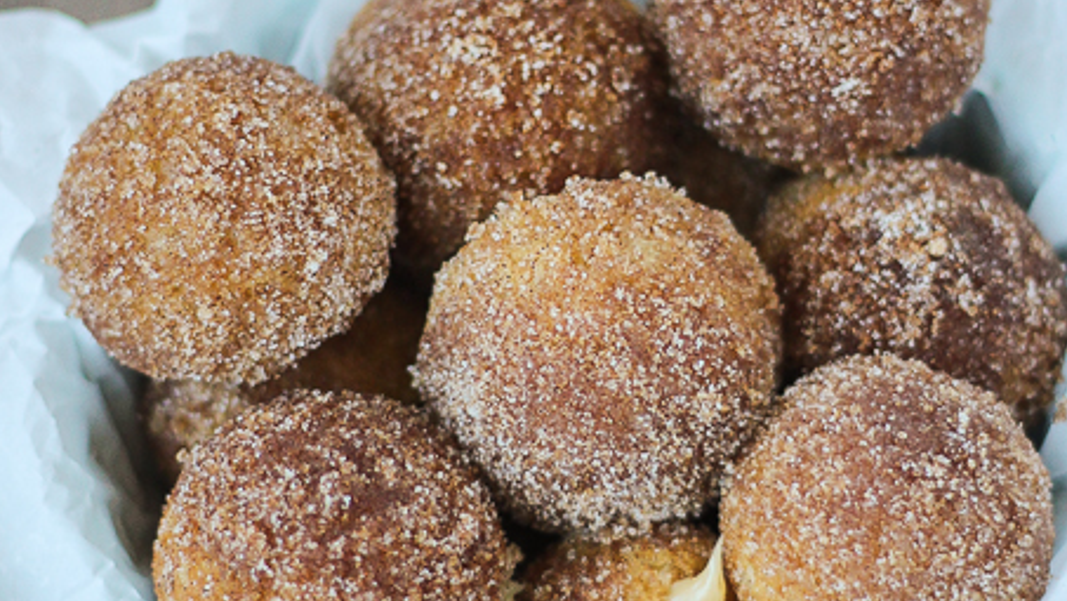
Query: How far back from the lens is the cinnamon sugar coated donut hole at [601, 352]?
[a] 1250 mm
[b] 267 mm
[c] 578 mm
[d] 2704 mm
Result: b
Query: Please compare point [936, 491] and point [1006, 95] and say which is nearer to the camera.
[a] point [1006, 95]
[b] point [936, 491]
Result: b
Query: Work out how far the cinnamon sugar coated donut hole at [601, 352] is from point [1006, 95].
[a] 37 mm
[b] 77 mm
[c] 18 mm
Result: b
